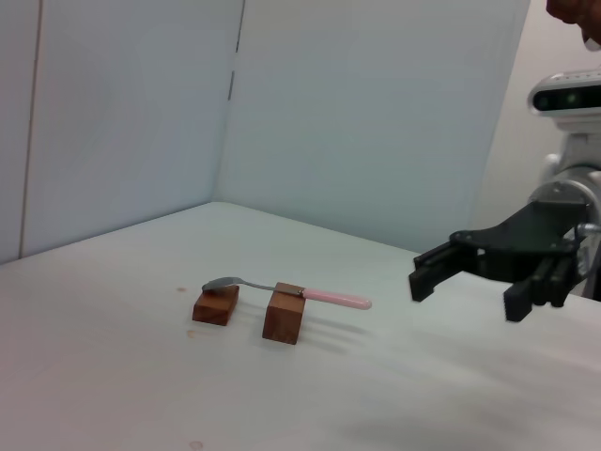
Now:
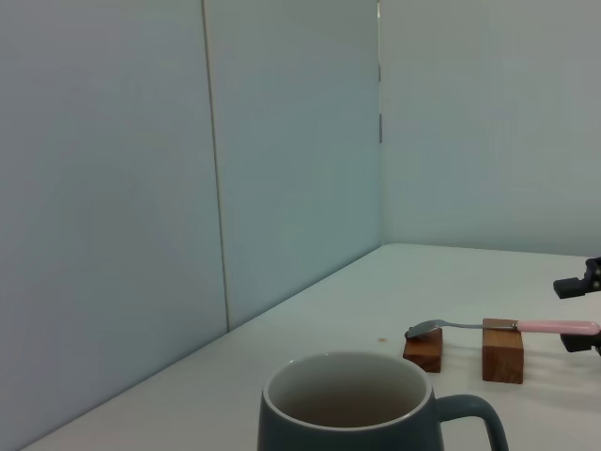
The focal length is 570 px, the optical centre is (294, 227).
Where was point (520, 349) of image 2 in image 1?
[299, 314]
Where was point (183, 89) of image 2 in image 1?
out of view
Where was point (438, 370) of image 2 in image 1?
[224, 323]
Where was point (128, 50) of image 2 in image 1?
out of view
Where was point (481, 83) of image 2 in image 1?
[330, 65]
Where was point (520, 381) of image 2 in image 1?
[294, 342]
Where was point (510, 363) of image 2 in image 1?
[288, 324]
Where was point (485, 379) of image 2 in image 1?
[264, 336]
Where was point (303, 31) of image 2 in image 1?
out of view
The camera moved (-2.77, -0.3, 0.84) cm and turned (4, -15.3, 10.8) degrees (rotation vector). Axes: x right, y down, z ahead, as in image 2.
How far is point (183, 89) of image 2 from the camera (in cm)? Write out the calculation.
In image 1: out of view, so can't triangulate
Depth by eye ≈ 50.6 cm
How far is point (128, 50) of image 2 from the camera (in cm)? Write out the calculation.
In image 1: out of view, so can't triangulate
Depth by eye ≈ 44.9 cm
